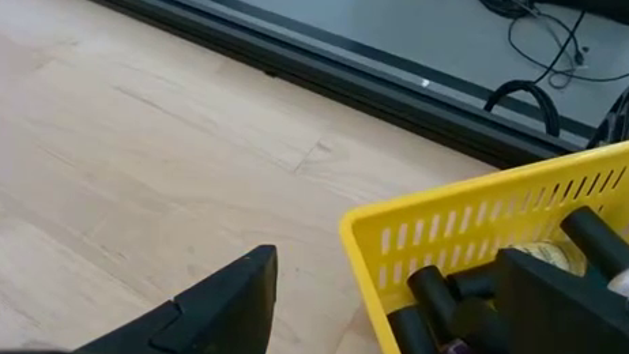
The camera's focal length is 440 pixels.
Query: One statement says the black cap at 610,252 is right of the image centre; another says it is left. Which should be accepted, the first or the second?
a. the second
b. the first
Result: b. the first
Query: Is the black cap at 610,252 more or less of a hazard to an arm working on the right side of the view than to one on the left?
a. less
b. more
Result: b. more
